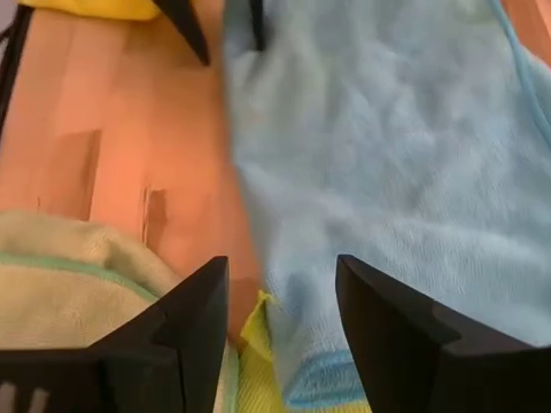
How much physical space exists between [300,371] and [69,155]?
22.7 centimetres

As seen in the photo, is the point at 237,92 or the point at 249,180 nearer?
the point at 249,180

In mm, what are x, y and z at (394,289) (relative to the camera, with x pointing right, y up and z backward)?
(26, -18, -83)

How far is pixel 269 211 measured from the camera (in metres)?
0.214

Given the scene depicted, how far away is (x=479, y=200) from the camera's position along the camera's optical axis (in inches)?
8.10

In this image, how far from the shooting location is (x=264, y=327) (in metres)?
0.192

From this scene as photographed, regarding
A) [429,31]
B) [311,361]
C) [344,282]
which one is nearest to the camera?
[344,282]

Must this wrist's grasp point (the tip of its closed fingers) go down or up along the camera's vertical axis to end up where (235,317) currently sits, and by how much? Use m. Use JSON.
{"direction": "down", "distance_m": 0.044}

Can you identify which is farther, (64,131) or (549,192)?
(64,131)

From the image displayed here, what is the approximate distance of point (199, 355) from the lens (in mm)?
69

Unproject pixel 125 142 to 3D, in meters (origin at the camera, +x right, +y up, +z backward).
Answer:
(-0.110, 0.047, -0.267)

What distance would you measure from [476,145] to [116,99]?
0.252 metres

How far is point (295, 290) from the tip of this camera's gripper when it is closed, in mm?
82

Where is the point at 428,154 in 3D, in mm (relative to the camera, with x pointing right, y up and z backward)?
(87, 30, -220)

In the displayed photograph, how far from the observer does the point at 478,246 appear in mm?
195

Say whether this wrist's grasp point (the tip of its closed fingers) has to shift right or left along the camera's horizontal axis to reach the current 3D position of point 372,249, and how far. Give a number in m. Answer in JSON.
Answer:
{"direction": "right", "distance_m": 0.047}

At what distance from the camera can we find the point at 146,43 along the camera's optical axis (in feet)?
0.986

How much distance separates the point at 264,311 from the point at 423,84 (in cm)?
17.0

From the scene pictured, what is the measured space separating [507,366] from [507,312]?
164 millimetres

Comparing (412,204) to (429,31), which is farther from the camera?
(429,31)

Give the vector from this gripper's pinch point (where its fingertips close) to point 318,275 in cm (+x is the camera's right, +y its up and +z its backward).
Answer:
(1.8, -1.6, -8.1)

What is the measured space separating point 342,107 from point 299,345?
0.147 m

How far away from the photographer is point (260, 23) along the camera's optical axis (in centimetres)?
25.9

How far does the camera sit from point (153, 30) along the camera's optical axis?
0.305 m

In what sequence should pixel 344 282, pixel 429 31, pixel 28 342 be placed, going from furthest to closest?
pixel 429 31 → pixel 28 342 → pixel 344 282

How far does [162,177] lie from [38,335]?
11.9 centimetres

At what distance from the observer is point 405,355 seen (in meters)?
0.069
